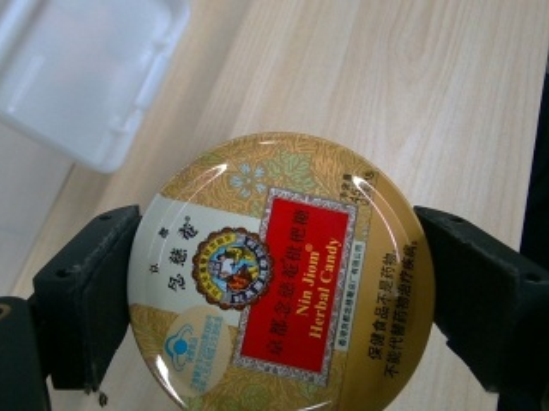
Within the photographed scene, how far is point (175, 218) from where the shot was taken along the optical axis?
0.080 meters

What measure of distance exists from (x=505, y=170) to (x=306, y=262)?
6.27 inches

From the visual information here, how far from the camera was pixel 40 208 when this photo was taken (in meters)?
0.158

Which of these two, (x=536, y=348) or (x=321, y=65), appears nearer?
(x=536, y=348)

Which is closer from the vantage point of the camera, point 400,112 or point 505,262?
point 505,262

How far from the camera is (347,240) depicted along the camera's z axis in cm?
8.1

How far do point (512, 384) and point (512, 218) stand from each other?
13.9 cm

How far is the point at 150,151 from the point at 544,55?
21.6 cm

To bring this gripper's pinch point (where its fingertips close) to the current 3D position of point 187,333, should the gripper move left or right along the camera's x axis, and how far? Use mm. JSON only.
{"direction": "left", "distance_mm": 18}

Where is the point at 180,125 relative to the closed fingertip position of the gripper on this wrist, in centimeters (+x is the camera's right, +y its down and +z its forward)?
(-4.5, -4.6, 6.2)

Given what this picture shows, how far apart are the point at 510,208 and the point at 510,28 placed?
10.3 cm

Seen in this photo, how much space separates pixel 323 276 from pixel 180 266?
0.030 metres

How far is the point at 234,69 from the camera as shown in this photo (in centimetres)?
18.7

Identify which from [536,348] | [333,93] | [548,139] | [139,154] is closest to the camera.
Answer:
[536,348]

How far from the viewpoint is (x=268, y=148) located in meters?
0.082

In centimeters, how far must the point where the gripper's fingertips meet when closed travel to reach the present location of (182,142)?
8.3

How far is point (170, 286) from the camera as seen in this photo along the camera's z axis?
78 mm

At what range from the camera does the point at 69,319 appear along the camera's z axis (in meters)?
0.063

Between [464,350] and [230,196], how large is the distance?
59mm

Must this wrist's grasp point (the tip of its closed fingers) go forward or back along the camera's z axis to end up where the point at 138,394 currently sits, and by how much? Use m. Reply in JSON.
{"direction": "forward", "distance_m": 0.034}

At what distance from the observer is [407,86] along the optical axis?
0.198 metres

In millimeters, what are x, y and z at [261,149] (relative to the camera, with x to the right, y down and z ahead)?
(-3, -12, 82)

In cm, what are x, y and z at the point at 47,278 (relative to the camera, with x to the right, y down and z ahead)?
(-4.0, 1.3, 6.2)

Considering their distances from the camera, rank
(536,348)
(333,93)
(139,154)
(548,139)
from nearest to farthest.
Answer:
(536,348)
(139,154)
(333,93)
(548,139)

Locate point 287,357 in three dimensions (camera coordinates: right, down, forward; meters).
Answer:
(0.002, 0.032, 0.078)

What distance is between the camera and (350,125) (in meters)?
0.189

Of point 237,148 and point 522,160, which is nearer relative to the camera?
point 237,148
